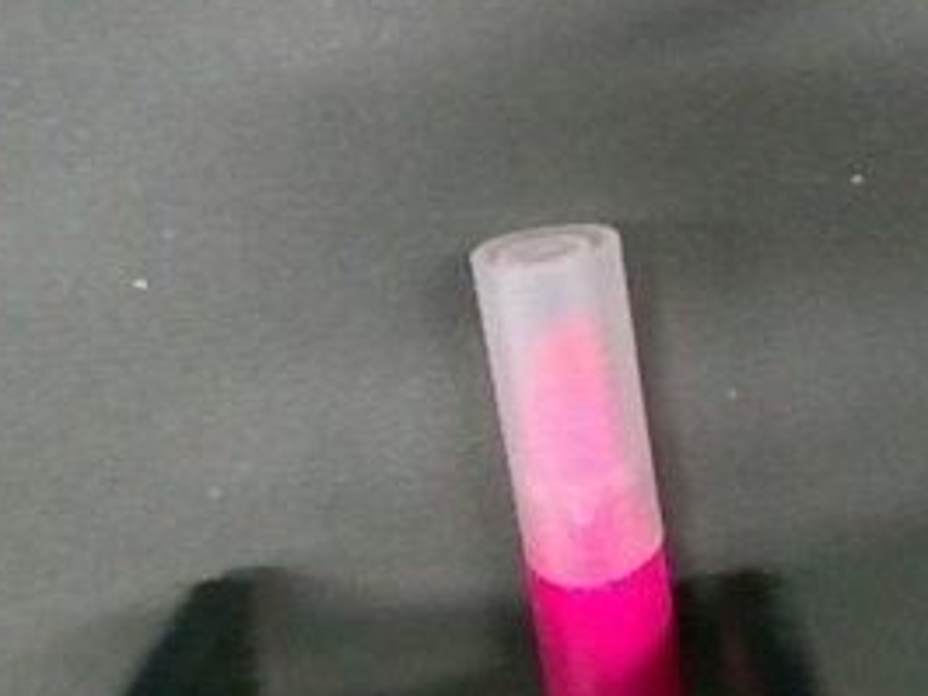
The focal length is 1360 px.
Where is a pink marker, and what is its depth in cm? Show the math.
Position in the image: (555, 299)
Opposite edges: (536, 632), (671, 611)
Size in the image = √((671 - 536)² + (632 - 611)²) = 137 px
Physical size ≈ 1.5 cm
Depth = focal length × physical size / size in the image = 1360 × 1.5 / 137 = 14.9 cm
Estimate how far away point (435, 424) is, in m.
0.151
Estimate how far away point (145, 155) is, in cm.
14.5
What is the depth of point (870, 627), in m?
0.156
